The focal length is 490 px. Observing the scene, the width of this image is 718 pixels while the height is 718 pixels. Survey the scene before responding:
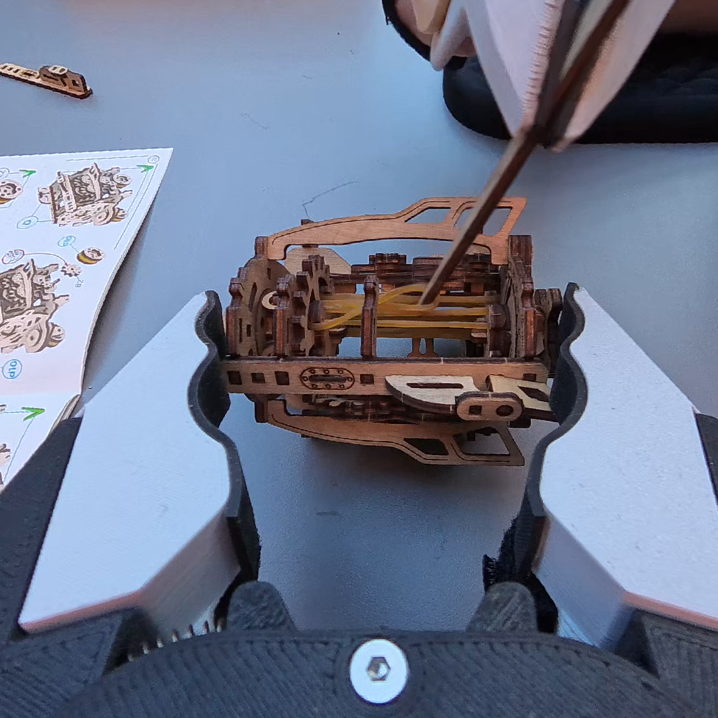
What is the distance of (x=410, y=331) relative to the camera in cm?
14.0

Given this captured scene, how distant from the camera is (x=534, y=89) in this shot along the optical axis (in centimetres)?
8.4

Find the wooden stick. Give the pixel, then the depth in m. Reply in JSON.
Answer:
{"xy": [501, 185], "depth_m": 0.105}

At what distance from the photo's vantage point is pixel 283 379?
0.405ft

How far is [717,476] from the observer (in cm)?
7.3

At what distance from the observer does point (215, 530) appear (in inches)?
2.83

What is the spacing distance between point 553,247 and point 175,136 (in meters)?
0.221

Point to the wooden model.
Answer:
[382,340]

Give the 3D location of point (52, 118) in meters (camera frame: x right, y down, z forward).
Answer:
(-0.185, -0.149, 0.307)

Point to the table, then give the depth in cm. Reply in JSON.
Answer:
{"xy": [696, 314], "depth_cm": 18.8}

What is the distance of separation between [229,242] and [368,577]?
161 mm

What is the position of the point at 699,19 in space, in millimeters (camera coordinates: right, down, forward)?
(181, -181, 237)

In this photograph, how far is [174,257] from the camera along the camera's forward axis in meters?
0.237

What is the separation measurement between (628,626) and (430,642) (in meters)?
0.026

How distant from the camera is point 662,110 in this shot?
226 mm

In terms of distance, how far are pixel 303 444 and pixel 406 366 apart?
0.255 feet

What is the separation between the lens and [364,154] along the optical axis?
259 mm
